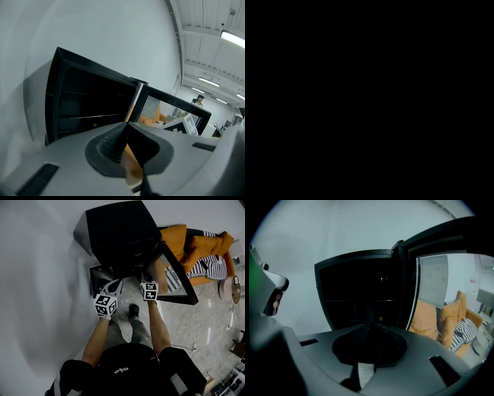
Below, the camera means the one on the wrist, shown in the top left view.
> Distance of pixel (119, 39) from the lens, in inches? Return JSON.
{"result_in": 20.0}
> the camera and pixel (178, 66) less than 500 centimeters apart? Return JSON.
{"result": true}
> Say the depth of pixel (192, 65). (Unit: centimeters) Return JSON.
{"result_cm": 216.3}
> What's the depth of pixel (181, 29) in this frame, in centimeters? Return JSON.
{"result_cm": 95.0}
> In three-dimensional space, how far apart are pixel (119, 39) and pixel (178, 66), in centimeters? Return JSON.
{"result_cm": 335.6}
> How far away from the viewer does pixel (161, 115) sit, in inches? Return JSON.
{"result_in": 71.4}
